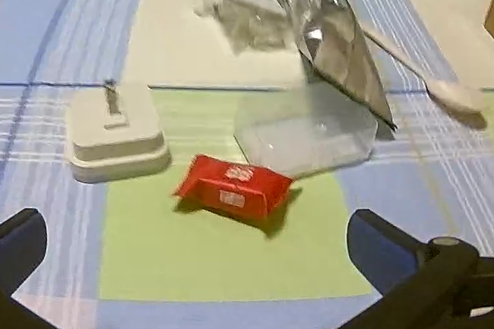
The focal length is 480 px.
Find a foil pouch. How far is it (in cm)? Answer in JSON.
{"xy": [329, 38], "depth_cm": 31.7}
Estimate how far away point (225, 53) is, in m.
0.387
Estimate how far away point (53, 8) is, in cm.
42.3
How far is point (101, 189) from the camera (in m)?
0.283
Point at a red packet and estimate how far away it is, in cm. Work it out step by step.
Position in the image: (247, 192)
Edge pixels: (188, 171), (281, 203)
Apparent size = sqrt((281 - 188)^2 + (203 - 171)^2) = 98 px
True size ≈ 5.6 cm
Depth = focal length * true size / apparent size = 480 * 5.6 / 98 = 27.4 cm
